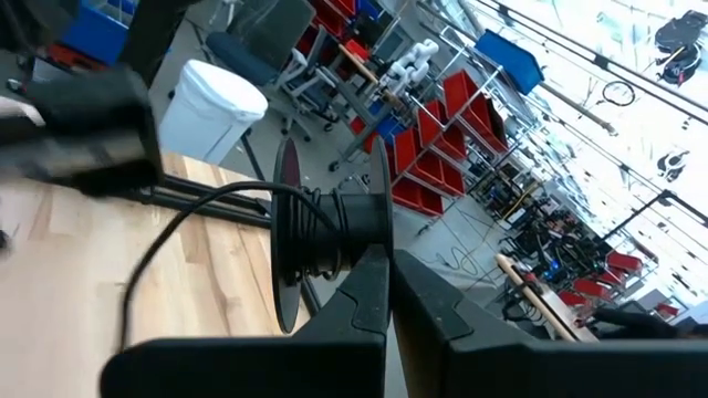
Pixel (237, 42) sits 2.73 m from the camera.
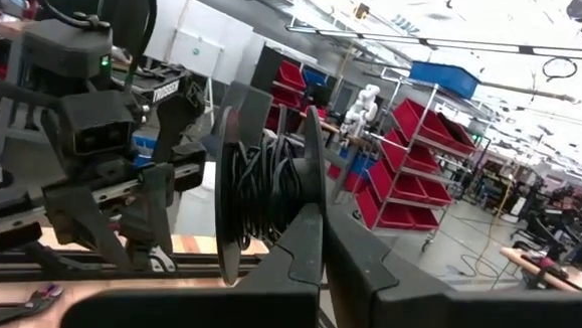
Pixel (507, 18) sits 3.79 m from the camera.
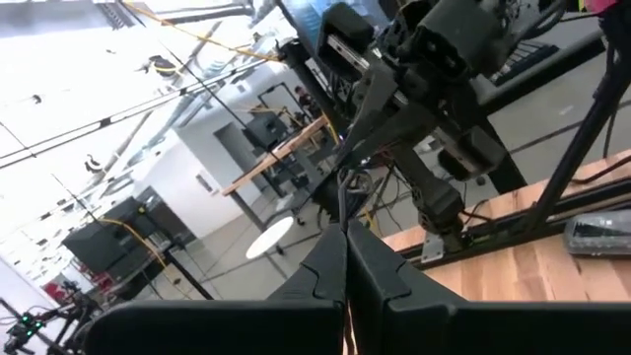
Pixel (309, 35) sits 0.91 m from the camera.
